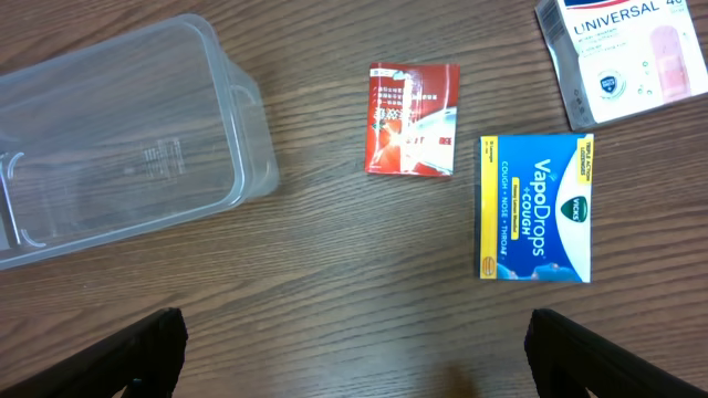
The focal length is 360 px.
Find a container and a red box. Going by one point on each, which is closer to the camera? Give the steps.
Container: at (136, 147), depth ≈ 35.4 cm
Red box: at (414, 90), depth ≈ 28.2 cm
Depths: 28.2 < 35.4
Closer: red box
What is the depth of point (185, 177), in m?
0.347
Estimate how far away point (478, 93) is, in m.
0.303
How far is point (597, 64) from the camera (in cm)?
25.4
